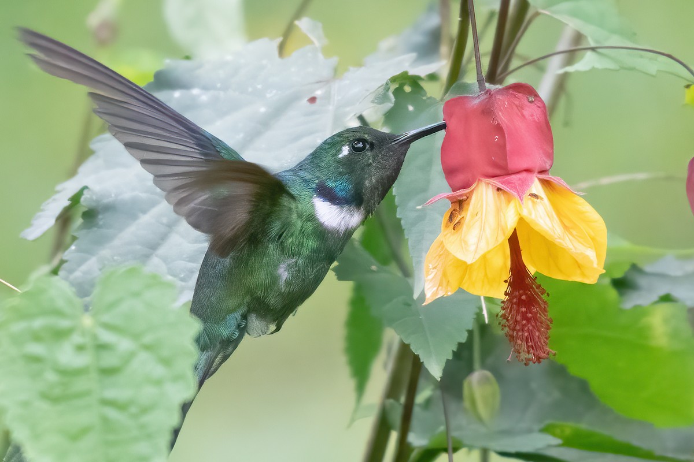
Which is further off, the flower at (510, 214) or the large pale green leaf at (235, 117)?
large pale green leaf
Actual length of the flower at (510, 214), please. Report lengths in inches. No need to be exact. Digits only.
2
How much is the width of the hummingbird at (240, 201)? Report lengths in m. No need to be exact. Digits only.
0.09
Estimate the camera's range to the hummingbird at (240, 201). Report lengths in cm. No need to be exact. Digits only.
25
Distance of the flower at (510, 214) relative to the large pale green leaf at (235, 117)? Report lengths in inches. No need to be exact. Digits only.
3
